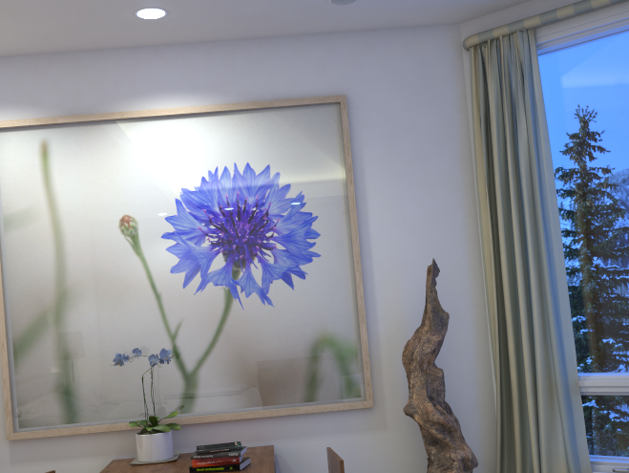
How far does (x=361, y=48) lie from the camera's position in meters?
4.05

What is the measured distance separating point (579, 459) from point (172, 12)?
2.58 m

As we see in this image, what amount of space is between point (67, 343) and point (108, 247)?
18.8 inches

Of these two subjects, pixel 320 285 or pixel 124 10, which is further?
pixel 320 285

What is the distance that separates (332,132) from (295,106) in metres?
0.21

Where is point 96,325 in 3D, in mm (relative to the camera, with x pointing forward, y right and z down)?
(3867, -1003, 409)

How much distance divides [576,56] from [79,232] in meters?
2.37

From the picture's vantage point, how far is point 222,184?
3.95m

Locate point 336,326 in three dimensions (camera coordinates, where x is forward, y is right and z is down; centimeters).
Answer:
(392, 10, 42)

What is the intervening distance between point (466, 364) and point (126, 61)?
6.99ft

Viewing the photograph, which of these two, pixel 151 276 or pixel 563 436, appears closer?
pixel 563 436

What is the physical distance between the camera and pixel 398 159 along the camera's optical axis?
402 cm

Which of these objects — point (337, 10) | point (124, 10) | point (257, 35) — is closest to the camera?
point (124, 10)

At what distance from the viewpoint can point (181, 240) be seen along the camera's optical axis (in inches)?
154

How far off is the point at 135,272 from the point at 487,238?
64.5 inches

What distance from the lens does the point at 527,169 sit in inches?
149

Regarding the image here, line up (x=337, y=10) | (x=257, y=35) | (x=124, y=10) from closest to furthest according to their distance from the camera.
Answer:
(x=124, y=10) → (x=337, y=10) → (x=257, y=35)

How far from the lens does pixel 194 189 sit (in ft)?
12.9

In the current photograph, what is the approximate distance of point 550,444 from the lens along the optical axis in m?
3.68

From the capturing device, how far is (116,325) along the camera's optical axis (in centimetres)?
387

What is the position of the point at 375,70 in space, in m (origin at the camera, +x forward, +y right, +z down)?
(4.05, 0.29, -0.78)

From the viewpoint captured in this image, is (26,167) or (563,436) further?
(26,167)

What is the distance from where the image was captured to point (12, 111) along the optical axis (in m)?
3.94
